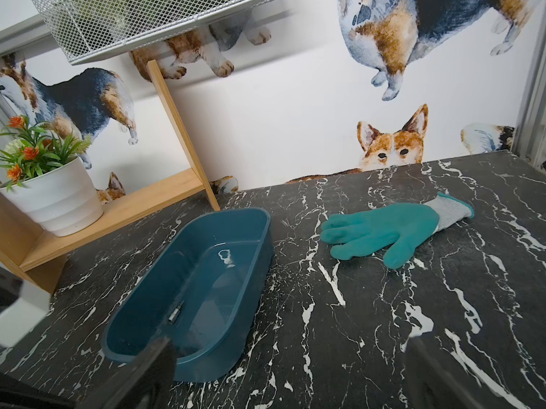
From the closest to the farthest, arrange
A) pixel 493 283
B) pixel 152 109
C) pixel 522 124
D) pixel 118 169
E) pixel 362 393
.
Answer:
pixel 362 393
pixel 493 283
pixel 522 124
pixel 152 109
pixel 118 169

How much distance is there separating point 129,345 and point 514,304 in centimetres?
44.2

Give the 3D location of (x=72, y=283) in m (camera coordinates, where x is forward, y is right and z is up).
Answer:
(0.526, -0.407, -0.151)

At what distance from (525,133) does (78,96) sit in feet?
3.390

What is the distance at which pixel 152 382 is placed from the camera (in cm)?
8.0

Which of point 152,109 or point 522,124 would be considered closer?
point 522,124

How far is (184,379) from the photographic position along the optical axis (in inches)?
10.45

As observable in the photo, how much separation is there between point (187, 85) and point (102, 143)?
0.333 metres

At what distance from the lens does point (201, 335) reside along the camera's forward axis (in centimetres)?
32.5

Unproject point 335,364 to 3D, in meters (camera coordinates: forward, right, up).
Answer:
(0.249, 0.067, -0.157)

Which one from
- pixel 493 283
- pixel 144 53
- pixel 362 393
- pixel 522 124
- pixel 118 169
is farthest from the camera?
pixel 118 169

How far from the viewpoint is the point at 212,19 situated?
0.425 metres

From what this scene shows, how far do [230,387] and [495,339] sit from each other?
0.275m

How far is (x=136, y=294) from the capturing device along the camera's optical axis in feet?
1.103

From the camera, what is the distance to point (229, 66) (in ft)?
1.807

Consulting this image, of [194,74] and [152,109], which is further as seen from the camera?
[152,109]

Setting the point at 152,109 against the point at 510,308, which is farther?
the point at 152,109

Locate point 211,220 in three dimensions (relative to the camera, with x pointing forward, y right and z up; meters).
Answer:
(0.466, -0.114, -0.029)

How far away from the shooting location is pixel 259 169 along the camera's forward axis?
0.656 meters

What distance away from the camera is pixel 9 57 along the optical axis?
0.661 m

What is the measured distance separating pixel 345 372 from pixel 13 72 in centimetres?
98.0

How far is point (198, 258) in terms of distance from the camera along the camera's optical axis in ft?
1.469

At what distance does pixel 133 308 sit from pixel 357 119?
52.4 cm
